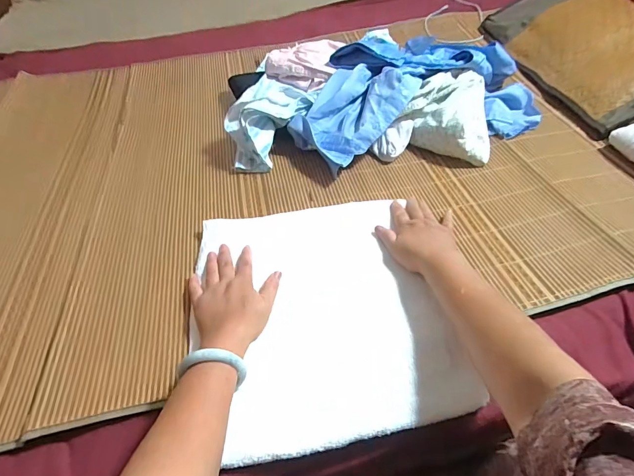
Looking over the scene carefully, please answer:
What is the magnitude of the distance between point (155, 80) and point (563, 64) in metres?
1.028

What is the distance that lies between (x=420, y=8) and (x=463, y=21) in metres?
0.165

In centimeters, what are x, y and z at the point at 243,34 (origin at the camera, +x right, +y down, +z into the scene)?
(-24.3, -67.7, 125.0)

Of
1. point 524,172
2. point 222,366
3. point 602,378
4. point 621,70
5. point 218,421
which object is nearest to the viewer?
point 218,421

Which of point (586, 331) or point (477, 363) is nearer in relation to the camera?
point (477, 363)

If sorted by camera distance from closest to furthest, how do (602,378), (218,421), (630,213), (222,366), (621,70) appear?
(218,421)
(222,366)
(602,378)
(630,213)
(621,70)

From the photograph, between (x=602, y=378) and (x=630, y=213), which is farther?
(x=630, y=213)

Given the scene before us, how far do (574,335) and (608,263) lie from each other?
126mm

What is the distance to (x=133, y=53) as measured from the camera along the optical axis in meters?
1.144

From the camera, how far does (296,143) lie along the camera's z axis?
77.9 centimetres

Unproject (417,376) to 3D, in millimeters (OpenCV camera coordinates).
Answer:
(118, 163, 439)

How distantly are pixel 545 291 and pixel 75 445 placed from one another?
0.612 m

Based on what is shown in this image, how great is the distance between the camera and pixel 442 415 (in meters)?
0.419

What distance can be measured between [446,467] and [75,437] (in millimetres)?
459

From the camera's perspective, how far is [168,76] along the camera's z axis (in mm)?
1032

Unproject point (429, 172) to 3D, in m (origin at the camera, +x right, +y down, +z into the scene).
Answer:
(0.218, -0.128, 0.724)

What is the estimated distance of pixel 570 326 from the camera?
0.483 meters

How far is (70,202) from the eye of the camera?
0.693 meters

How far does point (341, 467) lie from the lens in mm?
429

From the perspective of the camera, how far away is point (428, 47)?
2.887 ft

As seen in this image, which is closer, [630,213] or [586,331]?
[586,331]

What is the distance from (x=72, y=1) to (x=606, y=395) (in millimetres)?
2139

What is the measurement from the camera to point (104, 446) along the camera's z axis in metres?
0.421
